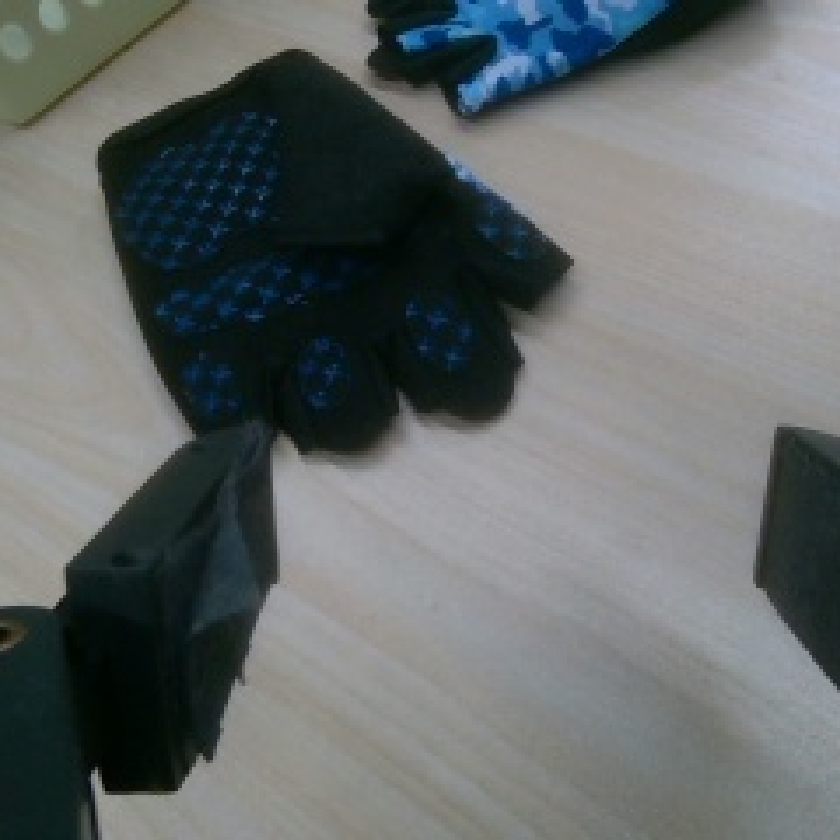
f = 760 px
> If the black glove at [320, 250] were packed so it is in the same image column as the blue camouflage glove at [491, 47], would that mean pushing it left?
no
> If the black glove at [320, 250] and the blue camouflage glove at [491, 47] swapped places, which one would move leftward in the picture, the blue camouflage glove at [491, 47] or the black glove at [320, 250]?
the blue camouflage glove
